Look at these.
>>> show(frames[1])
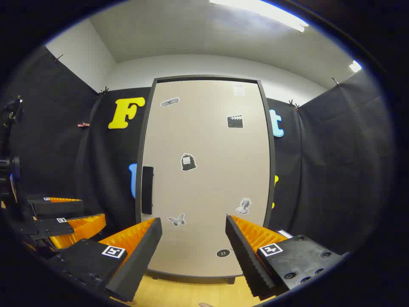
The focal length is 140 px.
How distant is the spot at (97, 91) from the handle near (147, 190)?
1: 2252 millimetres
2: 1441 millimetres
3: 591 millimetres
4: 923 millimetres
2

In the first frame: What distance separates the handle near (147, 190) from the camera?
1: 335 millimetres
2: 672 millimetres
1

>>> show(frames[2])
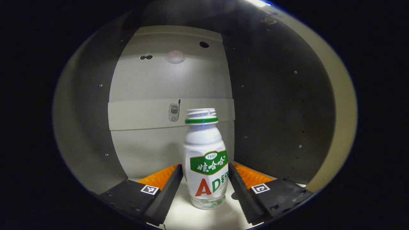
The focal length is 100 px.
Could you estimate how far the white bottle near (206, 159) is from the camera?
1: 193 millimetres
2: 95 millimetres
2

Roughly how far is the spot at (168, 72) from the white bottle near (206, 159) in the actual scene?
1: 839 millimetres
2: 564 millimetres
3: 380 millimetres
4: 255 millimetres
4

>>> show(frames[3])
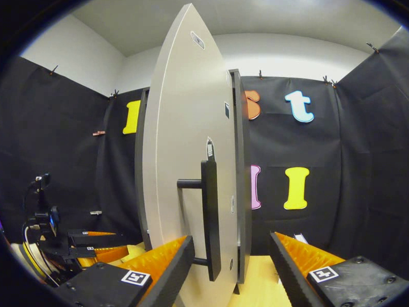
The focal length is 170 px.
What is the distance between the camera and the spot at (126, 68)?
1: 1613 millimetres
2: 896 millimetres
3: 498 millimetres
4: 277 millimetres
1

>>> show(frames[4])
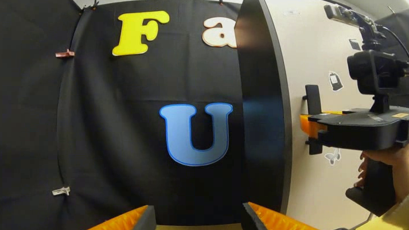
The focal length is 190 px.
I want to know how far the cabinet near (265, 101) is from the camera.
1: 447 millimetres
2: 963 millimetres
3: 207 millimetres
1

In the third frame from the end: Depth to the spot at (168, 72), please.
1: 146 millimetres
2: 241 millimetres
2

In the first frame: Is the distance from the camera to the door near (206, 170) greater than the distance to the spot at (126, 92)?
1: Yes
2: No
2

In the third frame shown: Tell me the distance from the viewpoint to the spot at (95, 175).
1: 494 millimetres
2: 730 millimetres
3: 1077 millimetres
3

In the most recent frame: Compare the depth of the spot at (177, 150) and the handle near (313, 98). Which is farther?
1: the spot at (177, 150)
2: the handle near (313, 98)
1

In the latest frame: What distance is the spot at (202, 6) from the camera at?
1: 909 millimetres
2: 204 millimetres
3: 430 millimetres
1

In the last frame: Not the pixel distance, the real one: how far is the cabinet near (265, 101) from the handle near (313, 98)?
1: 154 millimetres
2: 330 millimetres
1

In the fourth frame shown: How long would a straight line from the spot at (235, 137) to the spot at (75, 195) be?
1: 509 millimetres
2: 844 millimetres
2

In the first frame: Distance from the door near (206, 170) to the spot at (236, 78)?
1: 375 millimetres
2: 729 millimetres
1

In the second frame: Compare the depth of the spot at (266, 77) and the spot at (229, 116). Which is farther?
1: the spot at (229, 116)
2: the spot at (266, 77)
1

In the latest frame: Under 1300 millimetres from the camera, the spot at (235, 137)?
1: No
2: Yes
2

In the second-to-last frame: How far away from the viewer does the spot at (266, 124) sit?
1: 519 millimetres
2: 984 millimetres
2

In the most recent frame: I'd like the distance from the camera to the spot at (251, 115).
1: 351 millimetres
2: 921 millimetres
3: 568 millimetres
3

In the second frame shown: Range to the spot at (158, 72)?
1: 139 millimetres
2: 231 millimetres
2

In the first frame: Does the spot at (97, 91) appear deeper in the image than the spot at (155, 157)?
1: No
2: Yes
2

